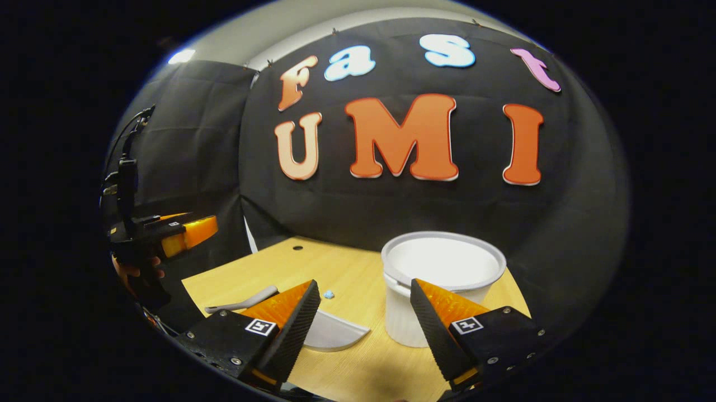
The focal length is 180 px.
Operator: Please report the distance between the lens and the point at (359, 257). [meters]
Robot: Approx. 0.745 m
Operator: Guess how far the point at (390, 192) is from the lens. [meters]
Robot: Approx. 0.602 m
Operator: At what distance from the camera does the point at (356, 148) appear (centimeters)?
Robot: Approx. 57.6 cm
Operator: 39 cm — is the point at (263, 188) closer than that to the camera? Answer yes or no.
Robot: No
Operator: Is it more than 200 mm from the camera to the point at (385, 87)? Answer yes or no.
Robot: Yes
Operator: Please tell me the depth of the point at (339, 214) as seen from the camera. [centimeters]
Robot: Approx. 74.1 cm
